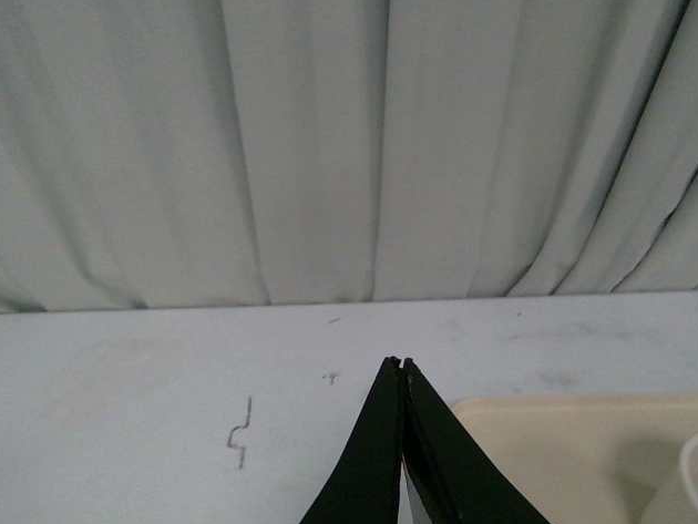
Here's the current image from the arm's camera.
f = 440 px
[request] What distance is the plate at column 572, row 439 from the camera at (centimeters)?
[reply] Around 36.3 cm.
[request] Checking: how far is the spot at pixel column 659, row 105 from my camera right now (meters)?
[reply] Around 0.359 m.
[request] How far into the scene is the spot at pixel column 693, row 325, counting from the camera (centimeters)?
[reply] Around 48.0 cm.
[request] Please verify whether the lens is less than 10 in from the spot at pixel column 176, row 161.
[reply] No.
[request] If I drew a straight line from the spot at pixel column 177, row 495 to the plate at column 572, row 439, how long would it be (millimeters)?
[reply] Around 320 mm.
